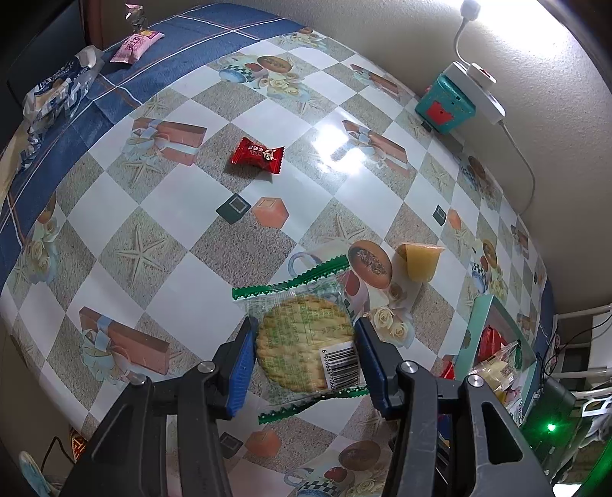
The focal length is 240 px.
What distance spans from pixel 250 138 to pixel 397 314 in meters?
0.23

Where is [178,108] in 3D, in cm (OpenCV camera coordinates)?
(-13.8, -16.9, 18.9)

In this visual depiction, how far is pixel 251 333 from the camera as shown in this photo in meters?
0.10

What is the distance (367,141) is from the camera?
0.25 metres

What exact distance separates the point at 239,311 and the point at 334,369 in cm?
9.8

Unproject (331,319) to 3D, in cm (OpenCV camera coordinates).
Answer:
(1.2, 2.7, 10.9)

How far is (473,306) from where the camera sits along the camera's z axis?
25.4 centimetres

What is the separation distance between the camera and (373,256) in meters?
0.22

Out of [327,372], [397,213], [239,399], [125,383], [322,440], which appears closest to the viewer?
[239,399]

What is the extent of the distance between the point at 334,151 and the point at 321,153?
0.02 metres

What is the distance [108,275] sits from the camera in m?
0.14

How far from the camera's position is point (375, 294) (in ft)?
0.70

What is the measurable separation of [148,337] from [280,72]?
340 mm

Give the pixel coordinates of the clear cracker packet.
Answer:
[304,340]

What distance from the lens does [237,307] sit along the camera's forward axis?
17.5 cm

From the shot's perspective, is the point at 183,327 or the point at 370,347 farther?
the point at 183,327

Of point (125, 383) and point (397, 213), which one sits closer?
point (125, 383)

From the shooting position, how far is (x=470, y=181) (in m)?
0.31
